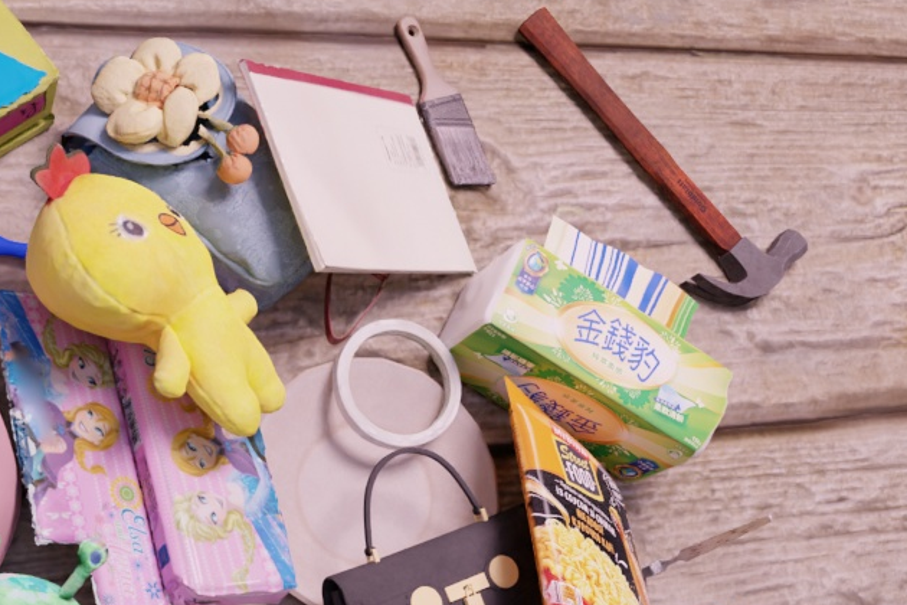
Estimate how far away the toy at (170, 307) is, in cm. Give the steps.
Edges: (40, 209), (285, 396)
True size across the view ≈ 19.1 cm
Size in the image = √((285 − 40)² + (396 − 209)²) = 308 px
Focal length ≈ 1320 px
Depth = focal length × true size / size in the image = 1320 × 19.1 / 308 = 81.9 cm
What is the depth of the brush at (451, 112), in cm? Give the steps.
Edges: (403, 17), (478, 187)
True size across the view ≈ 14.6 cm
Size in the image = √((478 − 403)² + (187 − 17)²) = 186 px
Depth = focal length × true size / size in the image = 1320 × 14.6 / 186 = 103.6 cm
